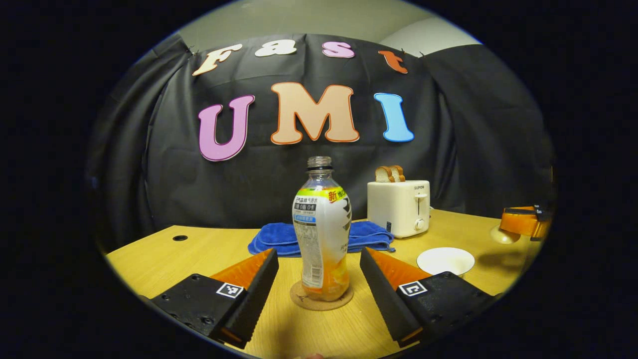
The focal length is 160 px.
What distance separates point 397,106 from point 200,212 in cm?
125.1

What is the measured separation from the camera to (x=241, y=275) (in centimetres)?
8.3

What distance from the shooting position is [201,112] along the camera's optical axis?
60.1 cm

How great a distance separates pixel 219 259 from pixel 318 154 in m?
0.602

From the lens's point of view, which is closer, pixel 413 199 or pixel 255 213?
pixel 413 199

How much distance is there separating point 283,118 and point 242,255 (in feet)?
2.109

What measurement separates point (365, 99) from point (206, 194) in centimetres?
99.4

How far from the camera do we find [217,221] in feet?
2.034

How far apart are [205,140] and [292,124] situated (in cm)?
45.1

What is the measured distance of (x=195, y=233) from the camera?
1.557ft

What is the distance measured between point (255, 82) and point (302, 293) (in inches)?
38.85

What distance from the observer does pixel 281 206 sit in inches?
26.90

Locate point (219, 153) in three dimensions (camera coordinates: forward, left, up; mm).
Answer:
(633, 475, 152)

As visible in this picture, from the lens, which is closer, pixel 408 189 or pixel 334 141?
pixel 408 189

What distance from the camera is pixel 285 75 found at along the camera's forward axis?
2.229 feet

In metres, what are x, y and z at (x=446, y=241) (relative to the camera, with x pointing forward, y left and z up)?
(0.347, -0.391, -0.209)

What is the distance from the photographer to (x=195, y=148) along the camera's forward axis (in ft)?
1.970

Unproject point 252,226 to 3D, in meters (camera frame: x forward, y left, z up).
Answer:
(0.660, 0.313, -0.233)

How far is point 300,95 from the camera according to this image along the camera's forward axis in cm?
68.5

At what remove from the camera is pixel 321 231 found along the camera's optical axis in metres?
0.159
